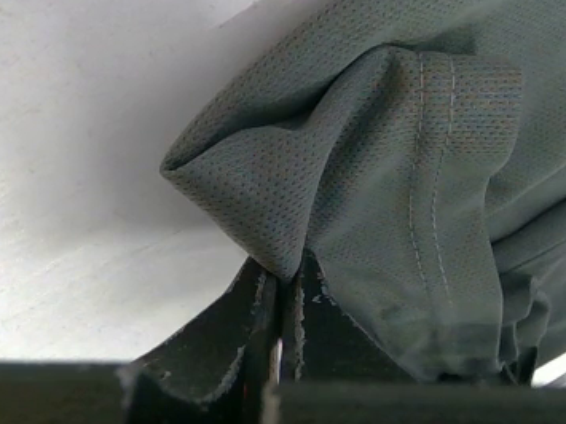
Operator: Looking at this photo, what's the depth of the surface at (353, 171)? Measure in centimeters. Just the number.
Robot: 13
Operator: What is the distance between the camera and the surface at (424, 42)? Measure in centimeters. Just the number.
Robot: 13
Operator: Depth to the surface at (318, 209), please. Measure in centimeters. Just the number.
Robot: 14
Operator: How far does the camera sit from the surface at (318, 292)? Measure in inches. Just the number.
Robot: 4
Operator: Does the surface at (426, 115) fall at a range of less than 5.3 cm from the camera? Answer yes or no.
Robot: no
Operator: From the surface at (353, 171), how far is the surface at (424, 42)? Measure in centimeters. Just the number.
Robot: 3
